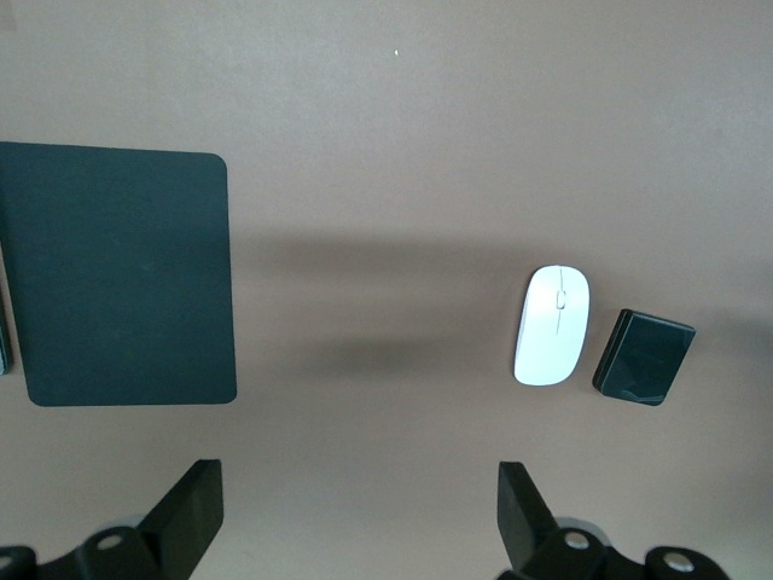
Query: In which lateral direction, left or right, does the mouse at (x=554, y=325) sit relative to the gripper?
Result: Right.
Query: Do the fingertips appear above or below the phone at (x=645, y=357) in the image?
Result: Below.
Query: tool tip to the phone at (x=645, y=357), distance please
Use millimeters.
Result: 370 mm.
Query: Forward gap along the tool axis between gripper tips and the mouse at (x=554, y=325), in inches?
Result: 9.4 in.
